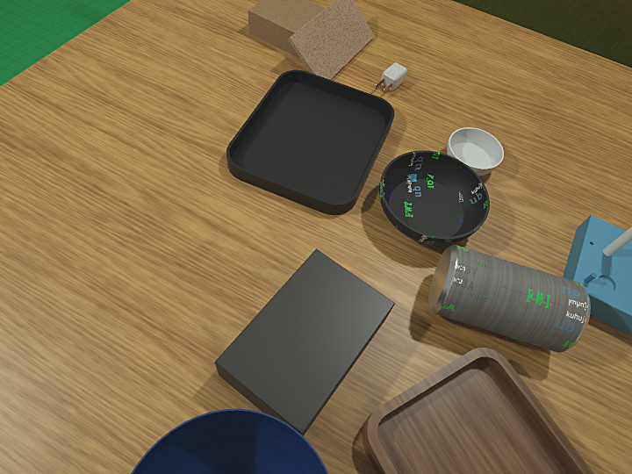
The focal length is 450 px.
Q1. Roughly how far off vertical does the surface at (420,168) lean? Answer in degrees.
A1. 34

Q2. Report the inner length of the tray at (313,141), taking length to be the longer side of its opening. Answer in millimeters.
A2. 177

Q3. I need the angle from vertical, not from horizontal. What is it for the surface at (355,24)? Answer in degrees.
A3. 50

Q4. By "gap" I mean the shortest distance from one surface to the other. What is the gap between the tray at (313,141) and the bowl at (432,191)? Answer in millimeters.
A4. 18

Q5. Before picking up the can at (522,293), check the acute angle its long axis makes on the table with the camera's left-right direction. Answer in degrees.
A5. 17

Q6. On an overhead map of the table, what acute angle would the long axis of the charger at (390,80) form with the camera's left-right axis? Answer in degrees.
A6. 51

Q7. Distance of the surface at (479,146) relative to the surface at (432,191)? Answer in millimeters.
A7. 104

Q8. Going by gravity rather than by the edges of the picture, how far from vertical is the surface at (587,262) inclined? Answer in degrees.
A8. 90

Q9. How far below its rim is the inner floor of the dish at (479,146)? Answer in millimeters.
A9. 19

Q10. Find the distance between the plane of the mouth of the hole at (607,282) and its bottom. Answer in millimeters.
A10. 3

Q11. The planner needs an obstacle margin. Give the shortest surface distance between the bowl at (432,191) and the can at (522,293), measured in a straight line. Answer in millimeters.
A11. 10

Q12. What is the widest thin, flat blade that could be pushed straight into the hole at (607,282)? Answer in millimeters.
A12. 17

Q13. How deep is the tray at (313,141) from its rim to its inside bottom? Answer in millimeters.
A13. 16

